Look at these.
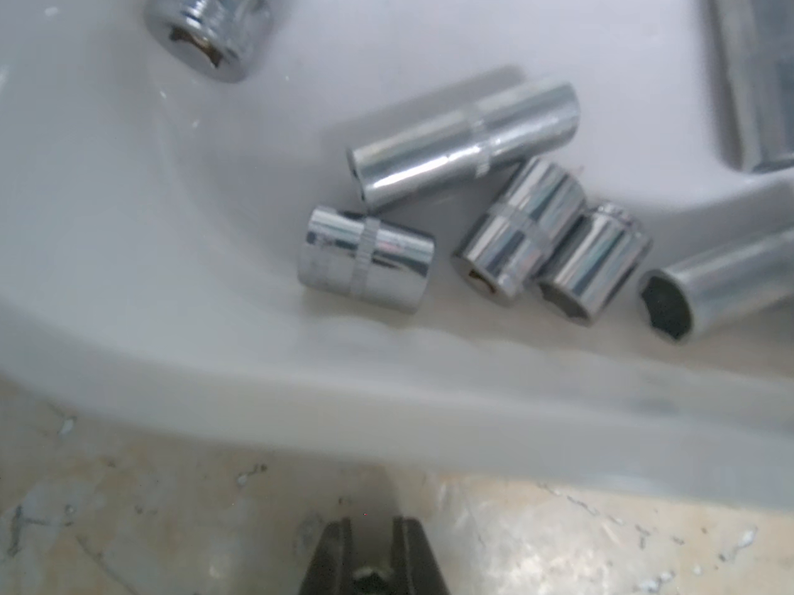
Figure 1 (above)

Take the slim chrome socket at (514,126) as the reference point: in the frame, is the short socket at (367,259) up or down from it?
down

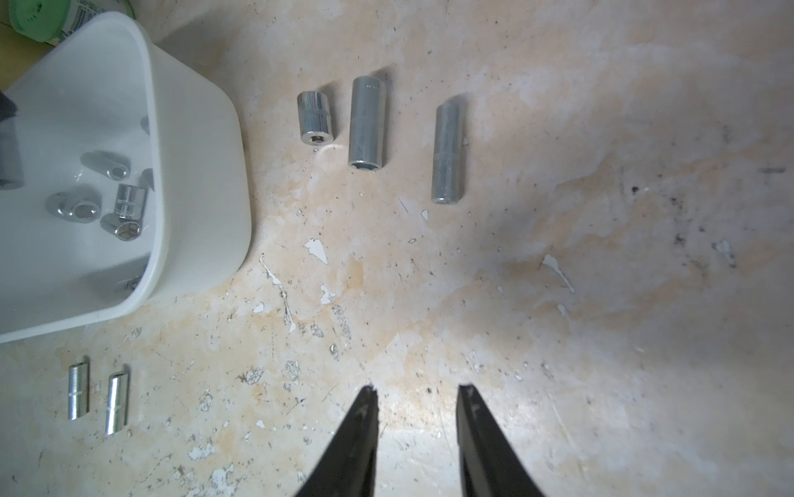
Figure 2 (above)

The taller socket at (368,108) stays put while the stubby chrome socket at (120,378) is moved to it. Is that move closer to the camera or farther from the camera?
closer

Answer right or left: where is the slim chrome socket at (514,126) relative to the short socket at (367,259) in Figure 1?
right

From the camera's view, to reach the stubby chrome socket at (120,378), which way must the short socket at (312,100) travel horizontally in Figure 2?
left

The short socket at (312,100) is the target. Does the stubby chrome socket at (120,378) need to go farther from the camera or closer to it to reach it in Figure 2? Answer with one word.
closer

